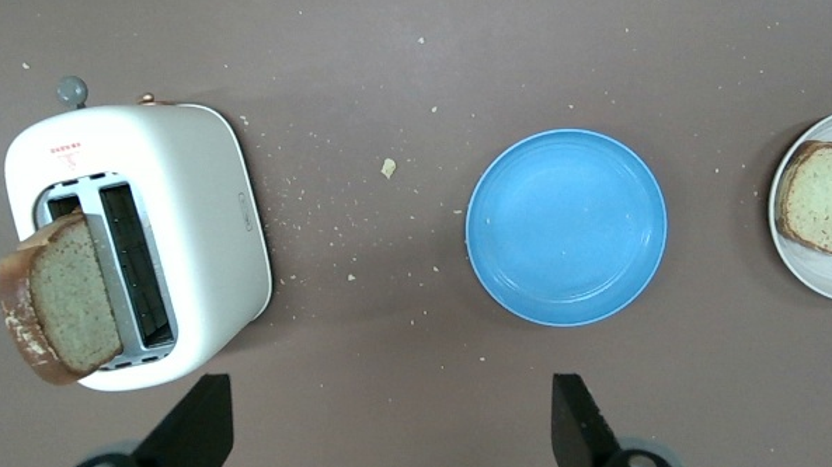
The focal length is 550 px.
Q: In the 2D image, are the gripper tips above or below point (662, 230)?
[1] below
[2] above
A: [1]
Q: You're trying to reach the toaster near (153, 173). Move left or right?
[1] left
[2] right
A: [1]
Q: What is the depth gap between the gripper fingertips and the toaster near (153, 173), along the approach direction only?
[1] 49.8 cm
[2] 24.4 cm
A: [2]
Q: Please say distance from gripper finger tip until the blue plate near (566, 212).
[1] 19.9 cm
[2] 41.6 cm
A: [2]
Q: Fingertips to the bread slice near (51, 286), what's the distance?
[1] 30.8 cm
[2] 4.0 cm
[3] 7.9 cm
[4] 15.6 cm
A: [1]
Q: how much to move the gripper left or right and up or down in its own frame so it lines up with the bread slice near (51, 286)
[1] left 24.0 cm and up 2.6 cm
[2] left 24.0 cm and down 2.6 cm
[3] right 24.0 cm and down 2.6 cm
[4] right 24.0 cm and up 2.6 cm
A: [2]
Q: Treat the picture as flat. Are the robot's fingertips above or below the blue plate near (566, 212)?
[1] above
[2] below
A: [2]
